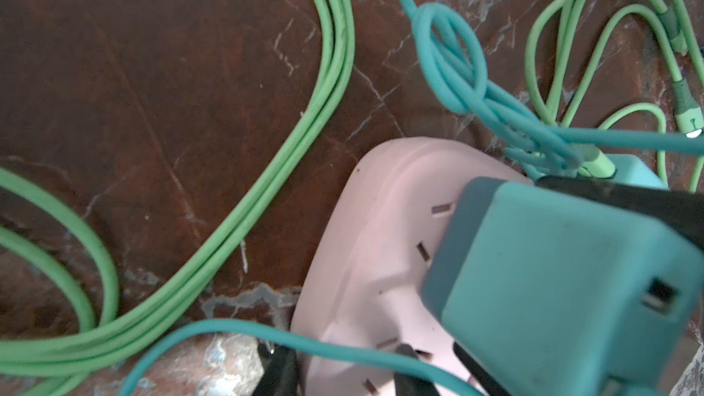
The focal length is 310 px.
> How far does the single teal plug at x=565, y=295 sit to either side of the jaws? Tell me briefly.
From here, 1.6 inches to the right.
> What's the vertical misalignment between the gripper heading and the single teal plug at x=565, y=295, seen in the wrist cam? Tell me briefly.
Estimate: 1.8 inches up.
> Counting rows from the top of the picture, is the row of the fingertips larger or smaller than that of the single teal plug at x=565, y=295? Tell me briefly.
The row number is larger for the fingertips.
